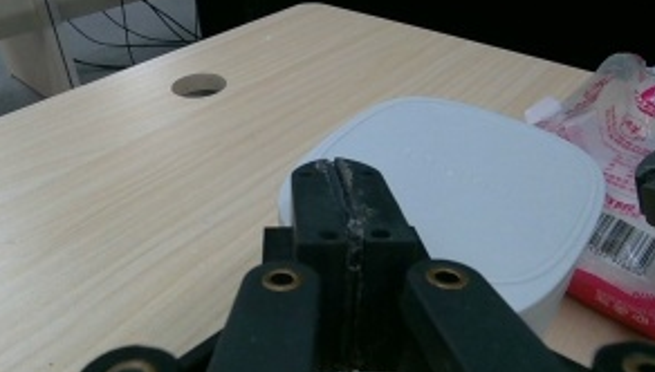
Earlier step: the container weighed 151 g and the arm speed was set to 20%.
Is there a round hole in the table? Yes, there is.
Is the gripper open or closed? The gripper is closed.
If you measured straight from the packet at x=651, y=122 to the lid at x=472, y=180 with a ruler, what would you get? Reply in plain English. Straight line: 9.5 in.
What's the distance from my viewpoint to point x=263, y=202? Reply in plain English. 12.0 in.
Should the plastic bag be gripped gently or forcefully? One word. Gently
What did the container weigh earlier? 151 g
